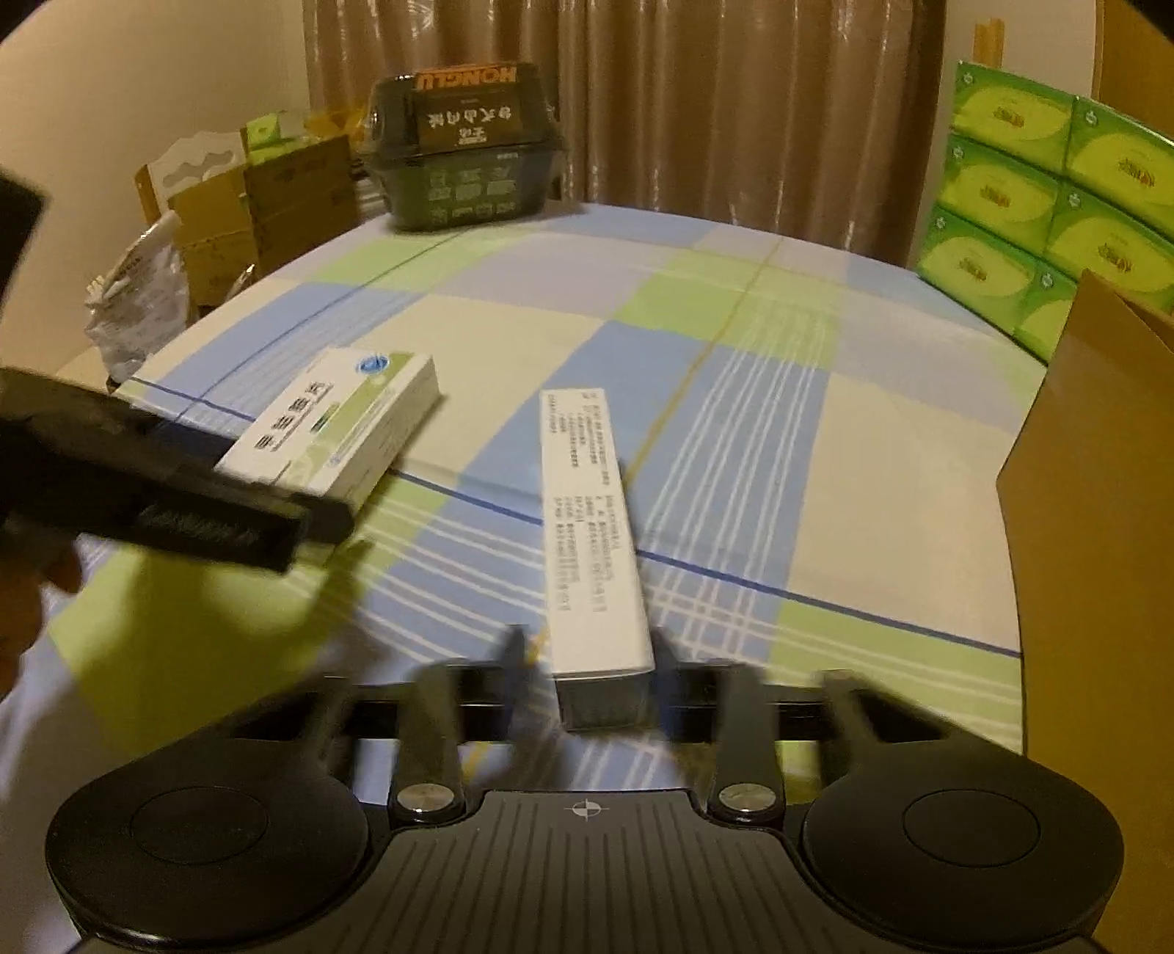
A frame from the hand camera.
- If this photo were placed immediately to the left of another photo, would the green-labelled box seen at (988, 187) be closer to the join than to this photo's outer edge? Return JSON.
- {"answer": "yes"}
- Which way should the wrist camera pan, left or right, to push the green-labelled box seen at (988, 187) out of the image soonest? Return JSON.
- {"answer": "left"}
